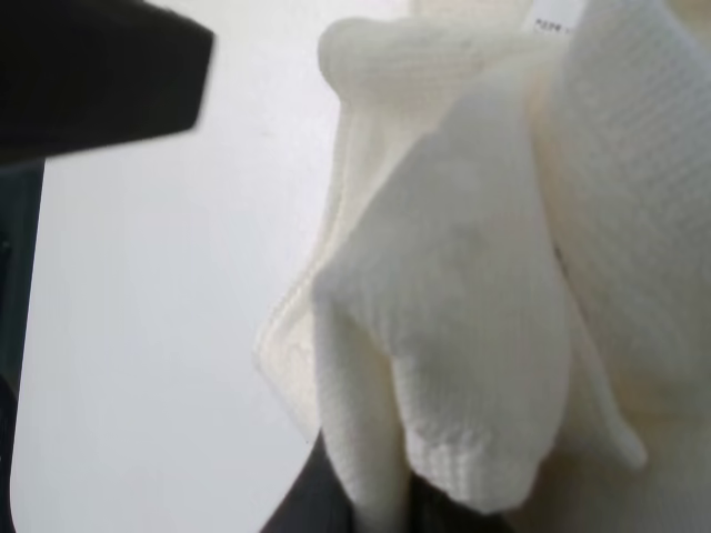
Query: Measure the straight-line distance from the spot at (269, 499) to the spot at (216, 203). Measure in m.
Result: 0.105
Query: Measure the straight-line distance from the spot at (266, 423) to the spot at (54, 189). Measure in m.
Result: 0.242
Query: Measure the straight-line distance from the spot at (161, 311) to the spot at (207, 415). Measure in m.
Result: 0.054
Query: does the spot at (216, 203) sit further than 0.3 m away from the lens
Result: No.
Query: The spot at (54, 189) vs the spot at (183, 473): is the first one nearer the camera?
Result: No.
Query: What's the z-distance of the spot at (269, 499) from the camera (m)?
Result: 0.223
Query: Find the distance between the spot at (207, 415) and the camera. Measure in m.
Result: 0.255
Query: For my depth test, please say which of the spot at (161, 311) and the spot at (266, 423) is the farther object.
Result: spot at (161, 311)
